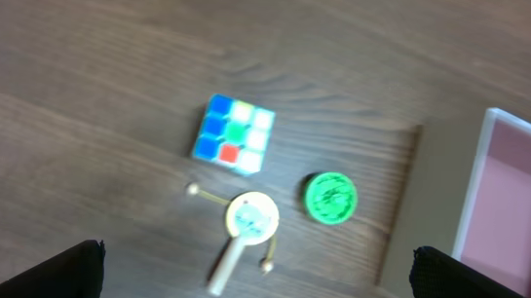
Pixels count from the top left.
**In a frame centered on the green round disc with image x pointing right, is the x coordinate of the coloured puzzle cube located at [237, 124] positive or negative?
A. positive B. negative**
B

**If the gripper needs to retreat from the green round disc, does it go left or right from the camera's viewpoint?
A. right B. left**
B

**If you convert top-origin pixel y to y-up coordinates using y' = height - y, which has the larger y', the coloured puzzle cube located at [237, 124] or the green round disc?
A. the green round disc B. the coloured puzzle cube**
B

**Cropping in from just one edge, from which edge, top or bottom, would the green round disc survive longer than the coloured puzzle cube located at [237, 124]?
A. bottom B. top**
B

